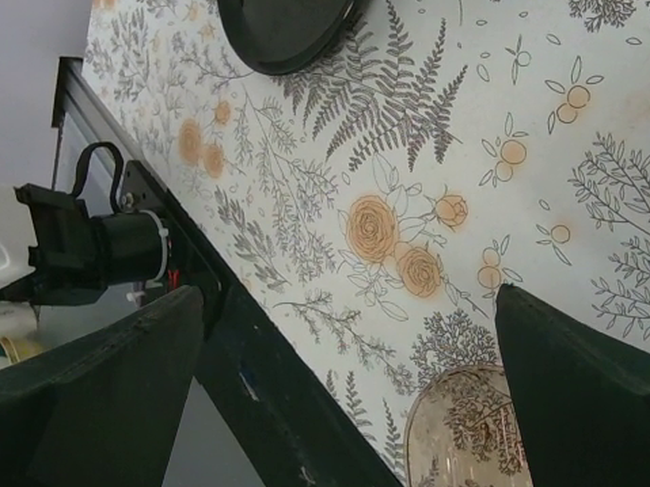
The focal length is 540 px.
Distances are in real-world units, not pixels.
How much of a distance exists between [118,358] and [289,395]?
300 millimetres

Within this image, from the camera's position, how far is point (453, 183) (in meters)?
0.27

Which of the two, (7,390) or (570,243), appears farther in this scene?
(570,243)

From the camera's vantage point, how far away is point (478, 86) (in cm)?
25.0

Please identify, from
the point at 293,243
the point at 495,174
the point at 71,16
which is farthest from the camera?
the point at 71,16

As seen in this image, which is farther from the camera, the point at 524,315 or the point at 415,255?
the point at 415,255

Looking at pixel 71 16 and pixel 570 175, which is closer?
pixel 570 175

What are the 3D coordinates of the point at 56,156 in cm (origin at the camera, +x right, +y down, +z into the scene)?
(-35.7, -11.6, 72.2)

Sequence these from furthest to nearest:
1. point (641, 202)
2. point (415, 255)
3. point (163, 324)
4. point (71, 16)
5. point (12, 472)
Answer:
point (71, 16), point (415, 255), point (641, 202), point (163, 324), point (12, 472)

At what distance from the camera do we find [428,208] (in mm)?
279

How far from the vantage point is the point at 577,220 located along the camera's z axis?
0.22 m

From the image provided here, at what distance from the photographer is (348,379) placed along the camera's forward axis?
338mm

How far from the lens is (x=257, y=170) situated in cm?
38.8

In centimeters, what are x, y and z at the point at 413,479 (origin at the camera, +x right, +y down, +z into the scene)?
(5.0, 13.5, 30.4)

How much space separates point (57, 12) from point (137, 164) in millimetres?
238

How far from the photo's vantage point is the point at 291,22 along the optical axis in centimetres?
33.9

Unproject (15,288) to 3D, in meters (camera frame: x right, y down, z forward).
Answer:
(-0.213, 0.031, 0.376)

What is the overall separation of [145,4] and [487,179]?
391 mm

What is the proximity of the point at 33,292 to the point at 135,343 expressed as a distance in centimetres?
32.7

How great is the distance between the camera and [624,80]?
0.20 meters

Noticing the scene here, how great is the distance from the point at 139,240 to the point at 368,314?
234 mm

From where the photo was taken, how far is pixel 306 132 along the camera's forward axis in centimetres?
34.4

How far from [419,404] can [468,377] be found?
0.117ft
